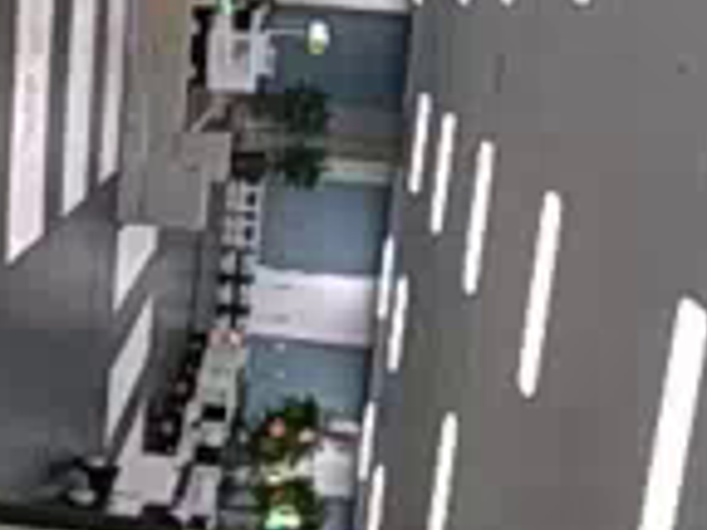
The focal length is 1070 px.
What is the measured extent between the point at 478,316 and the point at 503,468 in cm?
161.0

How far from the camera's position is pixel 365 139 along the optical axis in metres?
11.96

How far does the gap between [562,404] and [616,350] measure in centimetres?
85.9

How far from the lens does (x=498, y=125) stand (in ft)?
27.70

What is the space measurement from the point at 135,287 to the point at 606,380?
374.5 cm

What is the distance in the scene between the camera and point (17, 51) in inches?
151.27

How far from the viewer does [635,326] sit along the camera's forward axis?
5011mm

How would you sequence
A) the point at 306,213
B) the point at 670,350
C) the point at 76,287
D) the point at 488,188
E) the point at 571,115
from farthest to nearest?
the point at 306,213
the point at 488,188
the point at 571,115
the point at 76,287
the point at 670,350

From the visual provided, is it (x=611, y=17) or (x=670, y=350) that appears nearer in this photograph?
(x=670, y=350)

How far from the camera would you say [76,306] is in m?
5.58

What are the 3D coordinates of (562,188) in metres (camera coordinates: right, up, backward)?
(1.188, 0.455, -6.474)

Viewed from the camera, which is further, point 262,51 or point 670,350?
point 262,51

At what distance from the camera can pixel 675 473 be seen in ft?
14.41

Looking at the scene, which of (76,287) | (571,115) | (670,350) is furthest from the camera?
(571,115)

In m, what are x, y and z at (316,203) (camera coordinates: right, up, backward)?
(-0.443, 0.693, -11.951)

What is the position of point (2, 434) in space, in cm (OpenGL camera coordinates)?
(-144.8, -70.2, -427.2)

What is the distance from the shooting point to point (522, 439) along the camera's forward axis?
22.570 ft

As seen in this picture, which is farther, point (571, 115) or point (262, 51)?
point (262, 51)

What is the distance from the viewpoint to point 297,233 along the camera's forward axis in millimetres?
11949

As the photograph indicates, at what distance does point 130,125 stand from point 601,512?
351.5 centimetres

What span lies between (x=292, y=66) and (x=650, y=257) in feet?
24.80

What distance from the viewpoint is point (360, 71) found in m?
11.91

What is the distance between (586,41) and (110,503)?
3.77 meters
